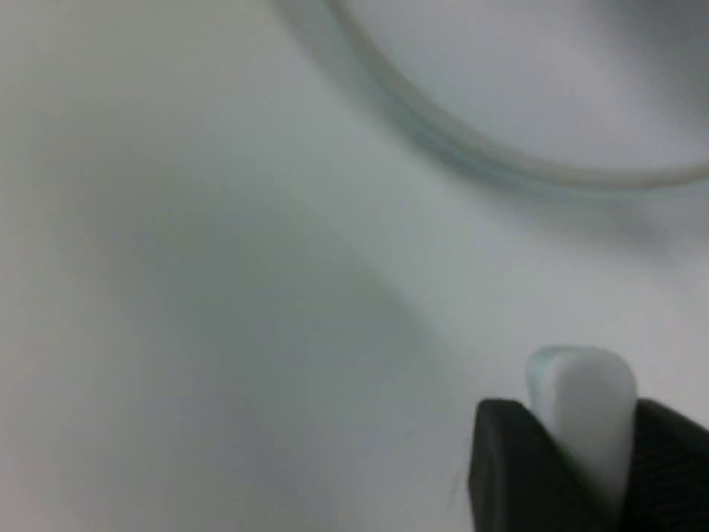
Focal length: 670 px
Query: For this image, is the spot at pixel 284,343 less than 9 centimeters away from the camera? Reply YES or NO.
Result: NO
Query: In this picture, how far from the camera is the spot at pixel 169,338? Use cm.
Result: 18.9
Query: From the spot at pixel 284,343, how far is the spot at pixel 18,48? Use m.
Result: 0.104
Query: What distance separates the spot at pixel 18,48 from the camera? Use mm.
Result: 167
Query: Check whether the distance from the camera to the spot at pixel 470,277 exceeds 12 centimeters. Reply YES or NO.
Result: YES
